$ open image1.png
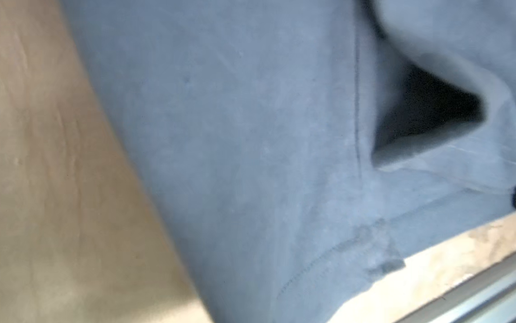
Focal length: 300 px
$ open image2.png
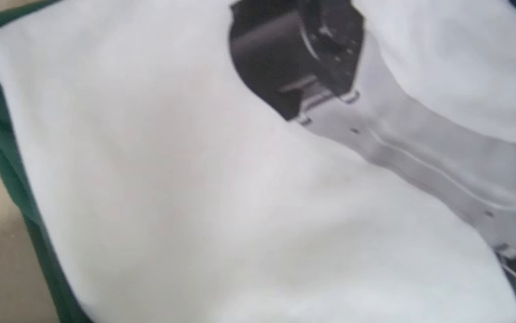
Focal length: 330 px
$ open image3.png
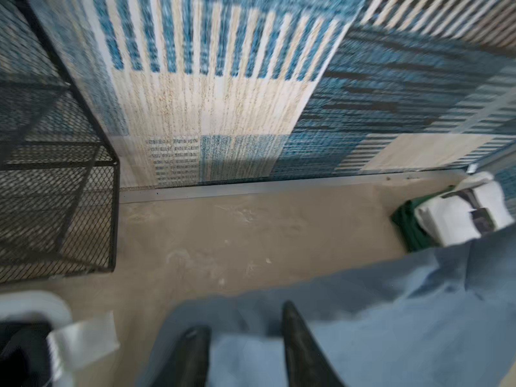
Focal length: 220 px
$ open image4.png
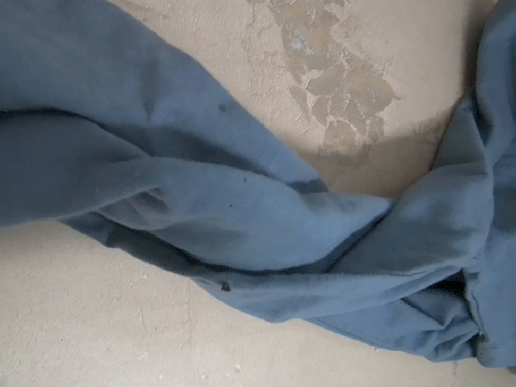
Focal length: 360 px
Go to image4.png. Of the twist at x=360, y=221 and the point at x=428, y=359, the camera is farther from the point at x=428, y=359.
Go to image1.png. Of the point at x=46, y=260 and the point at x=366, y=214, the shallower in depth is the point at x=46, y=260.
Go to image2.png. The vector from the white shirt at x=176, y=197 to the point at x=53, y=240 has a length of 4.9 cm.
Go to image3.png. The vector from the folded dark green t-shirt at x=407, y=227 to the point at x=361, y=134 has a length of 18.9 cm.
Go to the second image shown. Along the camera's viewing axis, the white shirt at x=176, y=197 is 12.8 cm out.
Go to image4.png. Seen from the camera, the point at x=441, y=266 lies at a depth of 22.7 cm.
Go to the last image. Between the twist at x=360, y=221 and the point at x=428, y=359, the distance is 14.4 cm.
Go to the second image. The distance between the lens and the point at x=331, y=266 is 13.8 cm.
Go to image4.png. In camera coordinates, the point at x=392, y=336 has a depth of 27.1 cm.
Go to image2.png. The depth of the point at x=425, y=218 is 14.6 cm.
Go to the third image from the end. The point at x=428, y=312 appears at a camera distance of 14.0 cm.
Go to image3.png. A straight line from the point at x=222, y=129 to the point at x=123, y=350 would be 28.1 cm long.
